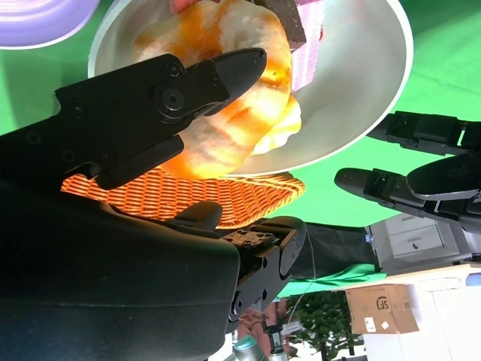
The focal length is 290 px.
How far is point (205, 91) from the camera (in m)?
0.088
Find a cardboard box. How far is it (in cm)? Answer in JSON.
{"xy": [379, 308], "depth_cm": 196.4}
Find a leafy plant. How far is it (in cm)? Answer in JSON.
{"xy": [321, 311], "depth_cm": 367.5}
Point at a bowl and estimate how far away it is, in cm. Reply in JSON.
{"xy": [364, 62], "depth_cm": 23.4}
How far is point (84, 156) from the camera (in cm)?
6.7
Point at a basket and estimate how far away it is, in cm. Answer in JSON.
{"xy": [155, 195], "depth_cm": 40.9}
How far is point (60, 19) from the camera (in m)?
0.213
